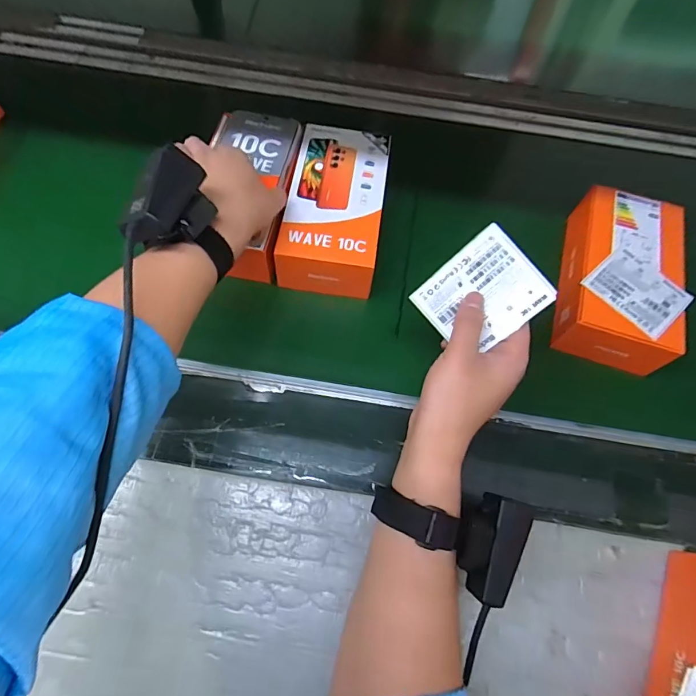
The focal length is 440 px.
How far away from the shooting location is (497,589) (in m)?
0.289

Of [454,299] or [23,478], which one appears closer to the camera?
[23,478]

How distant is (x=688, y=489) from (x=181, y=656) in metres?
0.457

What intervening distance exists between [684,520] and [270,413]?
1.265 ft

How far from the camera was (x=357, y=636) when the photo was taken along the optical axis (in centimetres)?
30.2

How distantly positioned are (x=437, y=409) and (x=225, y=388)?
0.206 meters

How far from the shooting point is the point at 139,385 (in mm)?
247

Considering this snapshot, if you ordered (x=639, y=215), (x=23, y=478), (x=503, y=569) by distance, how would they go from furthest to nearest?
(x=639, y=215) → (x=503, y=569) → (x=23, y=478)

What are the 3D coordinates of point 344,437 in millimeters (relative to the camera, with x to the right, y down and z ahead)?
(-3, 81, 396)

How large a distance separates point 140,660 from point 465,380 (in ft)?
1.051

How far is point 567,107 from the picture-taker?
0.633 metres

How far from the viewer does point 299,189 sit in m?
0.458

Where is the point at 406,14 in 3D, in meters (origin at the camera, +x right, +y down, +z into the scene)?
(0.265, -1.516, 1.993)

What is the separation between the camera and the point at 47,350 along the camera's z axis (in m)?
0.218

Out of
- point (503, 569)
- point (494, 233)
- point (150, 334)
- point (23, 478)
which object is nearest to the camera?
point (23, 478)

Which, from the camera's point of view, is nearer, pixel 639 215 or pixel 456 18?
pixel 639 215

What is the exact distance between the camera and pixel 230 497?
1.216 feet

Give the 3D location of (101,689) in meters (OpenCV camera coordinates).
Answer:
(-0.181, 0.252, 0.320)

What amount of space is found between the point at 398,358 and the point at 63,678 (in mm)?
378

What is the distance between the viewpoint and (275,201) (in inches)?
15.62

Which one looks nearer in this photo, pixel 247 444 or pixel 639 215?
pixel 247 444

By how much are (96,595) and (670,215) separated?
0.665m

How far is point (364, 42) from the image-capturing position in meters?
2.087
